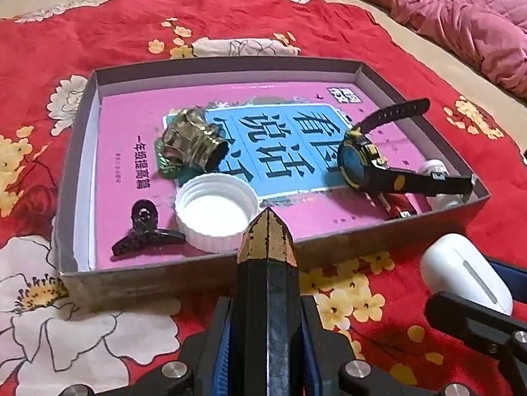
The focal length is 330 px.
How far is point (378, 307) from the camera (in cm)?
19.4
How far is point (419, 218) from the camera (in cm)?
19.3
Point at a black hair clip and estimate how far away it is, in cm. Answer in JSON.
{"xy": [144, 235], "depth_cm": 17.2}
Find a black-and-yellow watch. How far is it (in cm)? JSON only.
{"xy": [364, 169], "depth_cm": 21.4}
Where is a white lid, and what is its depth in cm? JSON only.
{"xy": [216, 206], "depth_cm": 20.1}
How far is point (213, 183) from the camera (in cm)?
20.8
